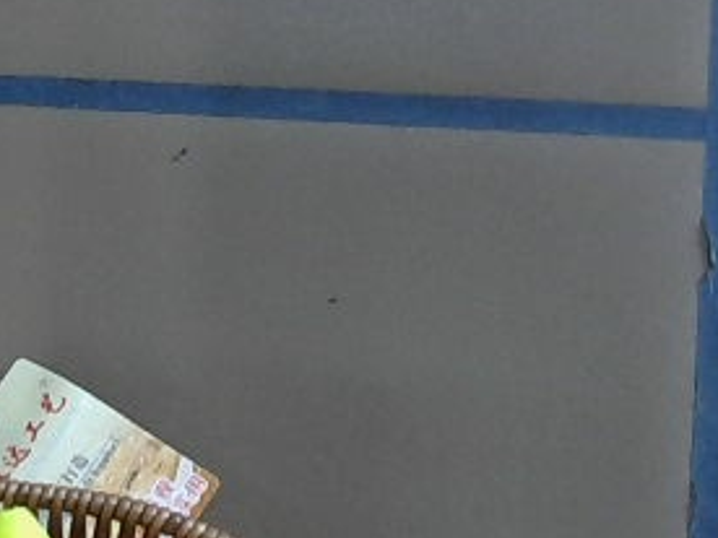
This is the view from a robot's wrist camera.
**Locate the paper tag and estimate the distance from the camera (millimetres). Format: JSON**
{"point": [76, 458], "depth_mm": 340}

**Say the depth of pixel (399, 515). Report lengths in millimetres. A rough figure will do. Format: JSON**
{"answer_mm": 348}

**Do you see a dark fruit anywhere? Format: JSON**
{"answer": false}

